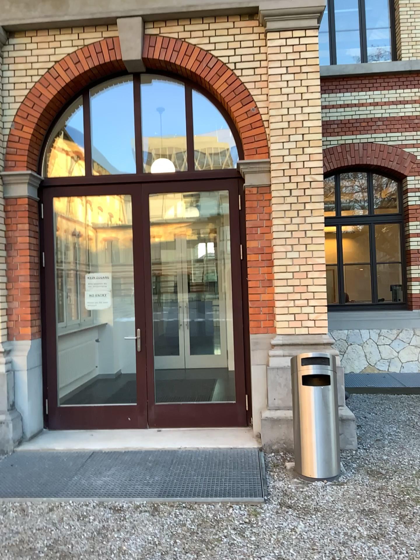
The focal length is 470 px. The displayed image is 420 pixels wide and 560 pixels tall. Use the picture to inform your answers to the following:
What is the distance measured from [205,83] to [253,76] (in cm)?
51

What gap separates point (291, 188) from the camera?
15.5 ft

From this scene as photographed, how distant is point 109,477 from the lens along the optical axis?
388 cm

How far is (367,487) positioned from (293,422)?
1.00 metres

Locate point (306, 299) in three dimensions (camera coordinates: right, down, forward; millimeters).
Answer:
(976, 259, 4688)

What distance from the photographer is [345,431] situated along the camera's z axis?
4.64 metres

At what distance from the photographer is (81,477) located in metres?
3.89

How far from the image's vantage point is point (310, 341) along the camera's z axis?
459 cm

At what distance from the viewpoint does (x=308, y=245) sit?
15.4ft

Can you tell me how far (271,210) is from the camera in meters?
4.75

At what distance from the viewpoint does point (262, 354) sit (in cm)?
472

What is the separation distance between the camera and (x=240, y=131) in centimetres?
495

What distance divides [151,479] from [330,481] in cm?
145

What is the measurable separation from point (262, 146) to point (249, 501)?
3312 millimetres

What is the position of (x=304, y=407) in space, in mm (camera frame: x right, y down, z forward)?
(782, 1095, 3844)

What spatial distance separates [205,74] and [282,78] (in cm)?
81

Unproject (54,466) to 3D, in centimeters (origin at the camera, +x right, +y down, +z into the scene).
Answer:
(-136, 170, 412)
